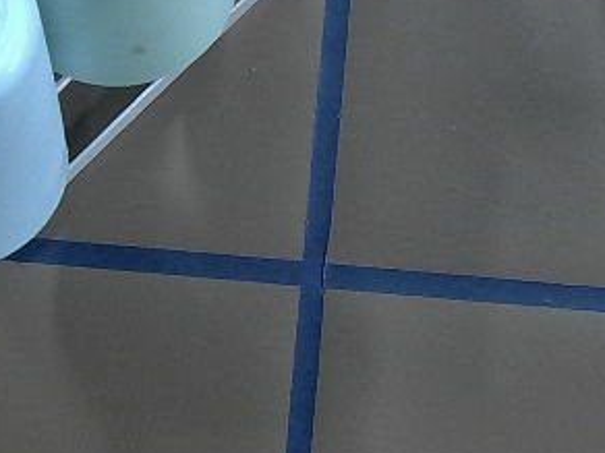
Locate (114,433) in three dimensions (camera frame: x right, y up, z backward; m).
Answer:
(-0.071, -0.079, -0.364)

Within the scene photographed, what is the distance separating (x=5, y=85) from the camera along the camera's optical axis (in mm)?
224

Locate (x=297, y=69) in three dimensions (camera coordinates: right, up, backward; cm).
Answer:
(-0.2, 6.0, -37.2)

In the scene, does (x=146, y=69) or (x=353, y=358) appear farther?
(x=353, y=358)

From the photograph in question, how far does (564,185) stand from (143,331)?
170 mm

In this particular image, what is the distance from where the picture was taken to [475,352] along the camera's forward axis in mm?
366

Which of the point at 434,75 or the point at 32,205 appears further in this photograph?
the point at 434,75

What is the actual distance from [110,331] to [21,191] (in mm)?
121

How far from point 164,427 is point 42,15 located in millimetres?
172

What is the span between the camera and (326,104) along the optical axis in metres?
0.372

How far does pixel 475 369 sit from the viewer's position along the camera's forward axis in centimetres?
36.6

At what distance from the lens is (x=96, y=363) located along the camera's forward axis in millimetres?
365

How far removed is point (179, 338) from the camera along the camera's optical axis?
366mm

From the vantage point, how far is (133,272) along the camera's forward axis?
368 mm

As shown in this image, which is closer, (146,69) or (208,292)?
(146,69)

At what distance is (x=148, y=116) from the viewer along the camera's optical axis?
37.2 cm

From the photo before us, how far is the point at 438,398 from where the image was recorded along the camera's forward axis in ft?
1.197

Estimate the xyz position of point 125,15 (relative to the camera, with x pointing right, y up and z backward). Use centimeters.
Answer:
(-4.6, 5.5, -25.4)

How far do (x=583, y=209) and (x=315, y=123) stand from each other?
0.108 metres

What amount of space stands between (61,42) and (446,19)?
6.53 inches

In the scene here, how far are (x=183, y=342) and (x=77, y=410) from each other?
0.047 metres
